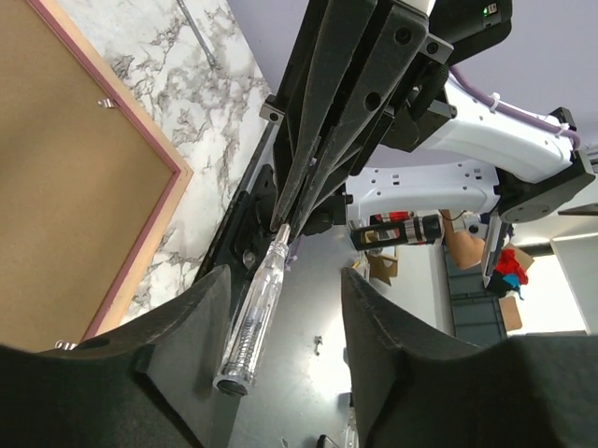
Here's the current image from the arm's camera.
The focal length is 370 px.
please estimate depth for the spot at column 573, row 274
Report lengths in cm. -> Depth: 286 centimeters.
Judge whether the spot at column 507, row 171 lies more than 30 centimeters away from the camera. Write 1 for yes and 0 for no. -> 1
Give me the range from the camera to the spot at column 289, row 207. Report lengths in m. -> It's about 0.19 meters away.
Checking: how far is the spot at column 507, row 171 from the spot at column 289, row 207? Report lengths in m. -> approx 0.37 meters
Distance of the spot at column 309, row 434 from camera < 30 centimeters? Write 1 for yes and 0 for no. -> 0
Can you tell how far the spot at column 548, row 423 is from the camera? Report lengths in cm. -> The depth is 3 centimeters.
